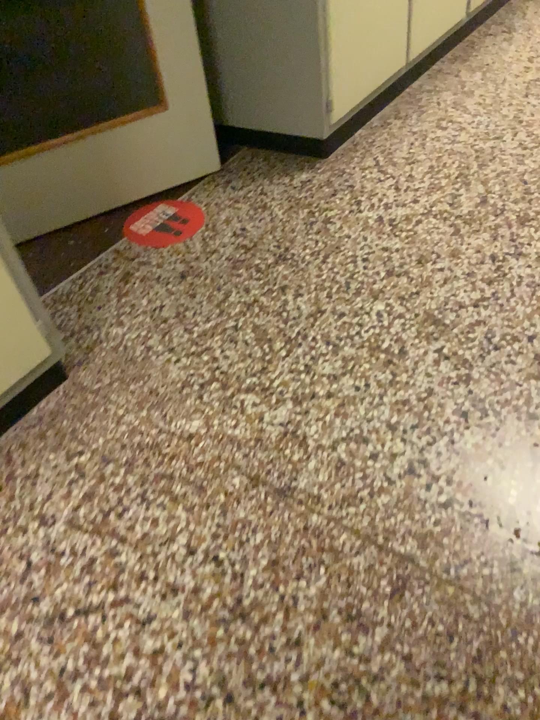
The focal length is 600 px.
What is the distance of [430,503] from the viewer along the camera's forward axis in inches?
50.3

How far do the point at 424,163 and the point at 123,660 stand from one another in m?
1.95

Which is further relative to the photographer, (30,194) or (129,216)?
(129,216)

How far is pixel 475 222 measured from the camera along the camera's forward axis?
1978 mm

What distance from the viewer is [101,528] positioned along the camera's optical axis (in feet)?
4.31

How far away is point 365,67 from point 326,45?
0.32m

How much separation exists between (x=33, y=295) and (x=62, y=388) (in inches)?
11.8

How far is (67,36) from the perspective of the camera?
2.52m

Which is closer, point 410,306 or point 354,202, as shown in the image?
point 410,306

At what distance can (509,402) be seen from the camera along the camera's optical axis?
145cm

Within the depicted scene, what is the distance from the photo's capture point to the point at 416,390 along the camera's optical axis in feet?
4.92

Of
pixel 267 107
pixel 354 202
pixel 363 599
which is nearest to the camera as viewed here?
pixel 363 599

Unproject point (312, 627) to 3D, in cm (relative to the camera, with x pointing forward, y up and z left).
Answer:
(112, -52, -8)

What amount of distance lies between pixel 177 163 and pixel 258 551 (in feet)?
5.08

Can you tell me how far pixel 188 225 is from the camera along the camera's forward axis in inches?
83.8

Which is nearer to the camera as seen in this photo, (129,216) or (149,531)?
(149,531)

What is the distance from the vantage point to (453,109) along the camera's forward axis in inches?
101

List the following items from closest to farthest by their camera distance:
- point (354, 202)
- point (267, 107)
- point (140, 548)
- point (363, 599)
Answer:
1. point (363, 599)
2. point (140, 548)
3. point (354, 202)
4. point (267, 107)

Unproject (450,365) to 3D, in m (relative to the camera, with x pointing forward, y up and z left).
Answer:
(1.55, -0.03, -0.47)

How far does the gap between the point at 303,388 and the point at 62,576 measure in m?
0.71

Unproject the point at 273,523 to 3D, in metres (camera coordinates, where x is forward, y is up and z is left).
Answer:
(1.28, -0.37, -0.01)

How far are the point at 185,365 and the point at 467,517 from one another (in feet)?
2.69

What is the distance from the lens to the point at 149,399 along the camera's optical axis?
157cm
